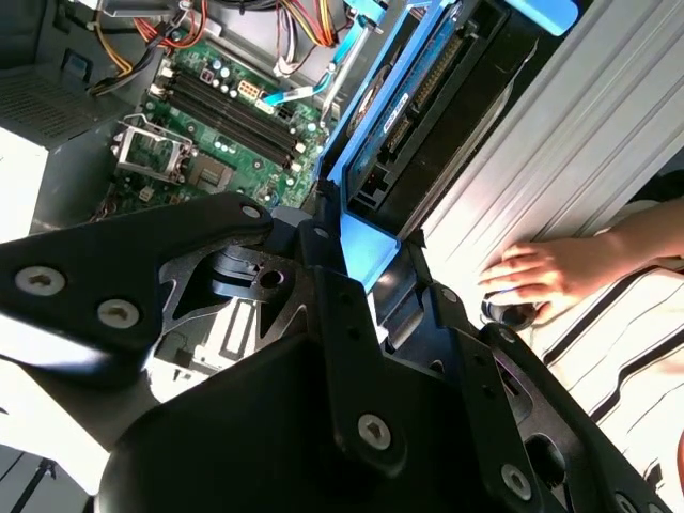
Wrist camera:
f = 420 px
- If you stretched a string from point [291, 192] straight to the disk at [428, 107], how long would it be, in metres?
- approximately 0.343 metres
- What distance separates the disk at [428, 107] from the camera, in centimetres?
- approximately 12.9 centimetres
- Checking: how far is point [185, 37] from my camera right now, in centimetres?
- approximately 37.4 centimetres
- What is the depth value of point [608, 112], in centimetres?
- approximately 43.4 centimetres
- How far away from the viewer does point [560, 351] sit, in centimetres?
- approximately 60.3 centimetres
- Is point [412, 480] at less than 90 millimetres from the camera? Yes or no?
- yes
